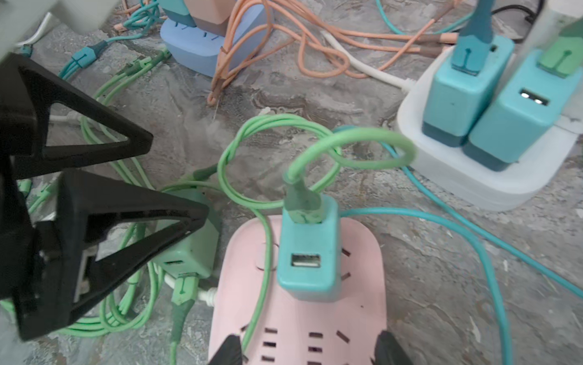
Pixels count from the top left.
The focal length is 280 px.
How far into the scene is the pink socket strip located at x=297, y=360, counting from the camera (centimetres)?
Around 14.1 cm.
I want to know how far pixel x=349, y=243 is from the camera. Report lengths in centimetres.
Around 16.1 cm.
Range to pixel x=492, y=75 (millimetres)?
Around 133 mm.
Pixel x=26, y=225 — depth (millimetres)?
Around 110 mm.
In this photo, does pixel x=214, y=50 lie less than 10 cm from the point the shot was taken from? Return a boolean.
False
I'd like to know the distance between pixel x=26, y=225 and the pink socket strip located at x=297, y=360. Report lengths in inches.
Around 5.1 in.
